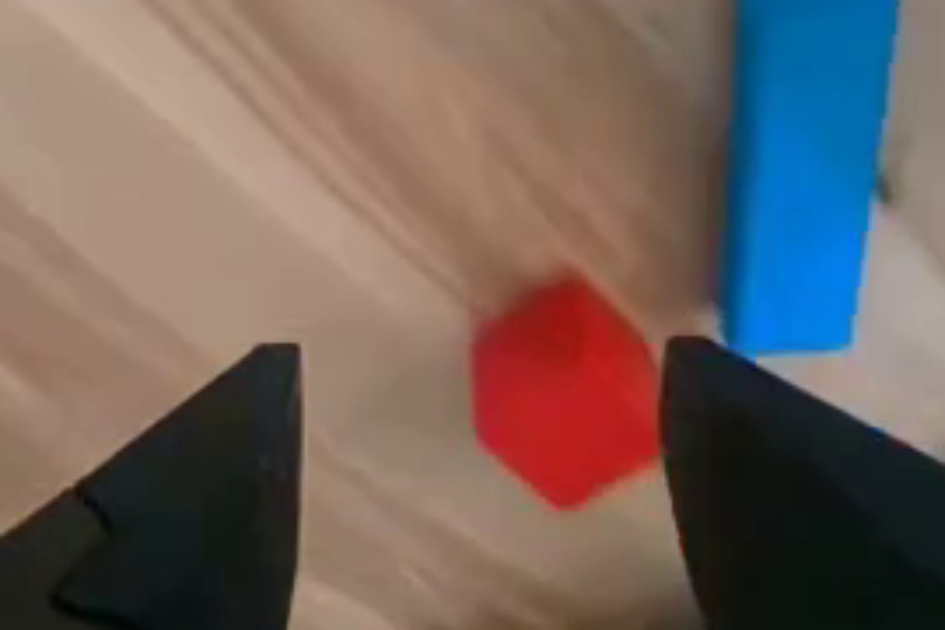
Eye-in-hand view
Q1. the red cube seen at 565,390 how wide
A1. 43mm

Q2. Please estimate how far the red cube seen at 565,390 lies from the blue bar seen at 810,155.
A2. 64mm

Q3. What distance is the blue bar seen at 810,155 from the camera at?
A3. 208mm

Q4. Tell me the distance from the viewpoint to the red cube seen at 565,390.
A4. 222mm

